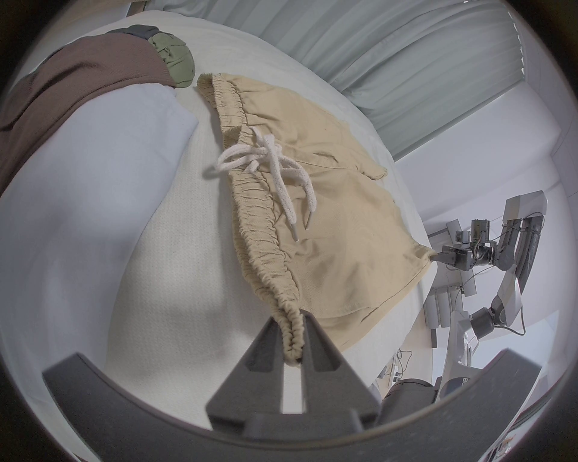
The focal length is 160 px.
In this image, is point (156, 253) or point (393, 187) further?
point (393, 187)

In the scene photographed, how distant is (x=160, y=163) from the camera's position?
86 millimetres

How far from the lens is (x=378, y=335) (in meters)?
0.183

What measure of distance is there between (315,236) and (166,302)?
12.7 centimetres

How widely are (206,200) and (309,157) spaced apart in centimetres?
12.4

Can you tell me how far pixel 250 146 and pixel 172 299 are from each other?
0.126 metres

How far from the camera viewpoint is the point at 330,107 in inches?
17.81

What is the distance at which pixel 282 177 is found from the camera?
0.130 metres

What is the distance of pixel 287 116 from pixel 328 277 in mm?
205

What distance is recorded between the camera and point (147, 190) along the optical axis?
76mm

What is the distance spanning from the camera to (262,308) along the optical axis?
0.109 m

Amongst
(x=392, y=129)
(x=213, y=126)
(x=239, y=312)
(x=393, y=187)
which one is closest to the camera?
(x=239, y=312)

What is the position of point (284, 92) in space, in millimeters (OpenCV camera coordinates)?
(-6, -207, 184)

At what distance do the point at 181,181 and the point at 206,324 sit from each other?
0.108 m

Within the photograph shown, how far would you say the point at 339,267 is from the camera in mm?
151

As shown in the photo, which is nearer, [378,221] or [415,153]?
[378,221]

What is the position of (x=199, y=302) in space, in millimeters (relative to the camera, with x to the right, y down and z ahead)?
(-58, 45, 87)

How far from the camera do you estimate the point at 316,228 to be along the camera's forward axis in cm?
14.8

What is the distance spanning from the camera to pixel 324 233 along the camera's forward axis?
0.501 ft

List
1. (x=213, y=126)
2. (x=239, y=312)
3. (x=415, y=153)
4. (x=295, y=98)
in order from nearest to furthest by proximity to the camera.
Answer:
(x=239, y=312), (x=213, y=126), (x=295, y=98), (x=415, y=153)

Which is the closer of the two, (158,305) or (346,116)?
(158,305)

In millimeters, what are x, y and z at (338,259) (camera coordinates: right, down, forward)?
(51, 28, 154)

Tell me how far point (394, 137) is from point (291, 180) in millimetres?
2047
